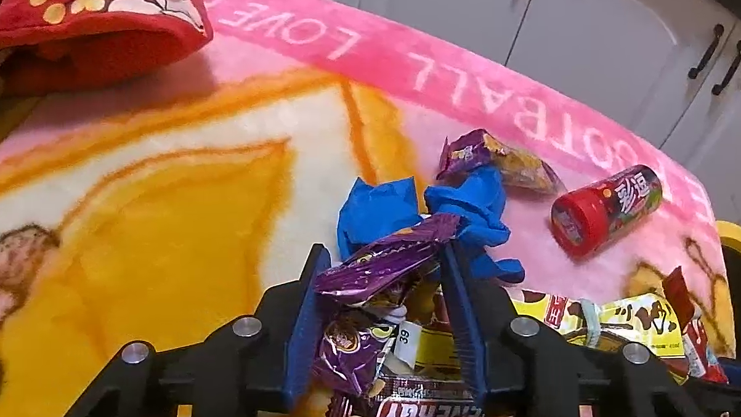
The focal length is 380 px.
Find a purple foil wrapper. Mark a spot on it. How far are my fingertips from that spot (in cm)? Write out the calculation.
Where the fingertips would meet: at (380, 265), depth ≈ 13.1 cm
Purple foil wrapper: at (403, 251), depth ≈ 10.9 cm
Forward = object depth - fingertip depth = 10.9 - 13.1 = -2.2 cm
Right of the fingertips ≈ 0.7 cm
Down from the fingertips ≈ -1.0 cm
Total distance = sqrt(forward^2 + right^2 + down^2) = sqrt((-2.2)^2 + 0.7^2 + (-1.0)^2) = 2.5 cm
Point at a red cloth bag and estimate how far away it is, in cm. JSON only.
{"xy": [78, 6], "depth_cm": 14.4}
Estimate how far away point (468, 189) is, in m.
0.178
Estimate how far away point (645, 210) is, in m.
0.189
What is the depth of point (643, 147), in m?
0.273
